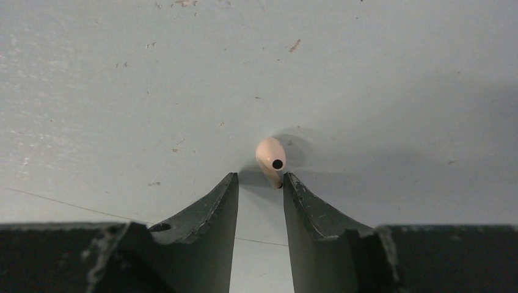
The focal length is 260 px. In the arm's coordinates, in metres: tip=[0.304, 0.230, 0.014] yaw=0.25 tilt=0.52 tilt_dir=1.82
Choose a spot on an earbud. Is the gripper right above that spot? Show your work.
Earbud: pixel (270, 155)
Where the gripper would land: (260, 176)
Offset right in the image ~ 0.006 m
Offset up in the image ~ 0.015 m
Image right, in the arm's axes = (cos(yaw), sin(yaw)) = (cos(0.25), sin(0.25)) = (0.969, 0.247)
Image up, in the arm's axes = (-sin(yaw), cos(yaw)) = (-0.247, 0.969)
Move = offset right * image right + offset up * image up = 0.006 * (0.969, 0.247) + 0.015 * (-0.247, 0.969) = (0.002, 0.016) m
New position = tip + move = (0.304, 0.230) + (0.002, 0.016) = (0.306, 0.246) m
Length of the move = sqrt(0.002**2 + 0.016**2) = 0.016 m
Lined up (within 0.02 m)? 0.016 < 0.02, so yes
